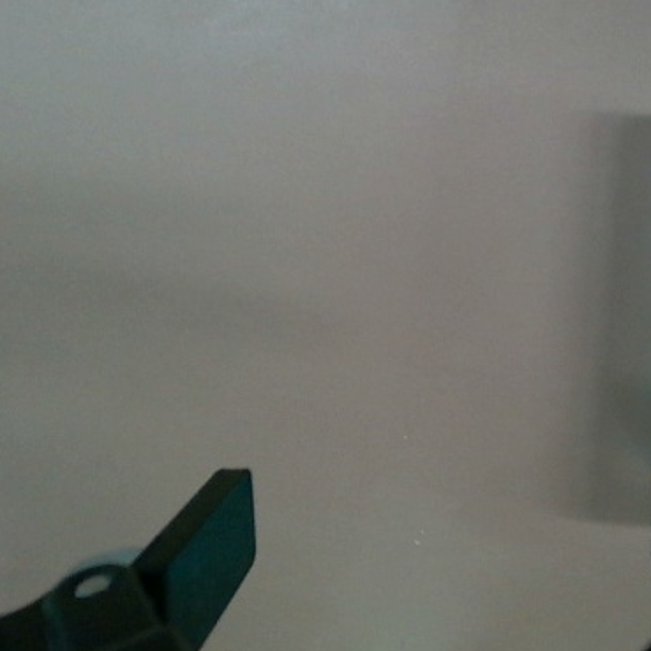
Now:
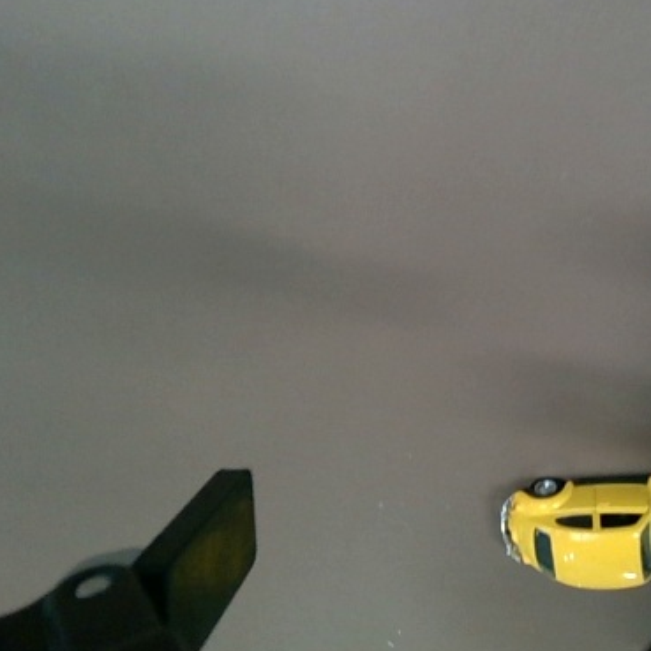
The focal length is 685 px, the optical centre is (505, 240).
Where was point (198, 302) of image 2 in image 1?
[286, 312]
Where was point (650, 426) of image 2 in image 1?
[572, 366]
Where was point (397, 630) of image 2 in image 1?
[424, 531]
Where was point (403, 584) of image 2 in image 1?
[425, 495]
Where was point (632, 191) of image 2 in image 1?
[543, 220]
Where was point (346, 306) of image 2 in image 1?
[379, 305]
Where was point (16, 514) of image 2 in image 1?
[165, 471]
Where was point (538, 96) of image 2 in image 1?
[484, 169]
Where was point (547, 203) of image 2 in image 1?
[495, 231]
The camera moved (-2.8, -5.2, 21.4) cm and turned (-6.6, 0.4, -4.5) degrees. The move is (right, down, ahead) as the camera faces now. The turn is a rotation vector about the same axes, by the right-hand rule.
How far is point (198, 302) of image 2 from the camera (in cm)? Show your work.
Same point in image 1: (286, 312)
Lens distortion: small
Corrected for the turn = (286, 312) rotated by (6.6, -0.4, 4.5) degrees = (280, 215)
Parallax in y = 215 − 302 = -87 px
Pixels from centre = 215 − 240 = -25 px
Depth = (focal length × move down − pixels from centre × move ahead) ÷ parallax = (685 × (-5.2) − (-25) × 21.4) ÷ (-87) = (-3562 − (-535)) ÷ (-87) = -3027 ÷ (-87) = 34.8 cm
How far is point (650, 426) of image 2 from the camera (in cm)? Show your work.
Same point in image 1: (572, 366)
Lens distortion: small
Corrected for the turn = (572, 366) rotated by (6.6, -0.4, 4.5) degrees = (559, 290)
Parallax in y = 290 − 426 = -136 px
Pixels from centre = 290 − 240 = 50 px
Depth = (focal length × move down − pixels from centre × move ahead) ÷ parallax = (685 × (-5.2) − 50 × 21.4) ÷ (-136) = (-3562 − 1070) ÷ (-136) = -4632 ÷ (-136) = 34.1 cm
